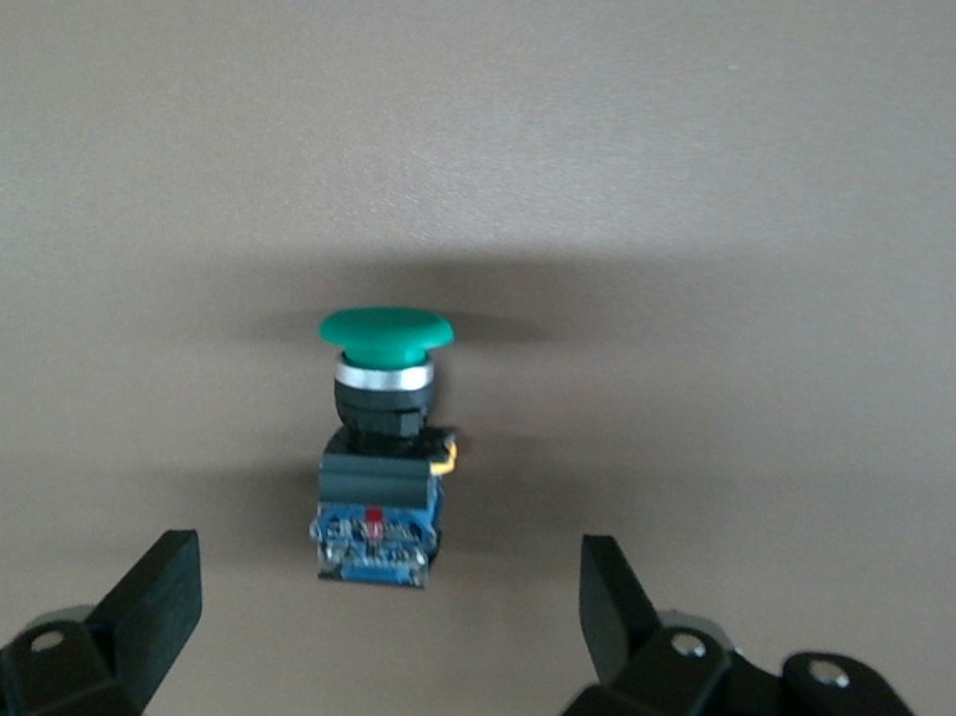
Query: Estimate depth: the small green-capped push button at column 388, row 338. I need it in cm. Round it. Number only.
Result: 18
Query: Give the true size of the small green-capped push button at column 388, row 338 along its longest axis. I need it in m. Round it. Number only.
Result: 0.04
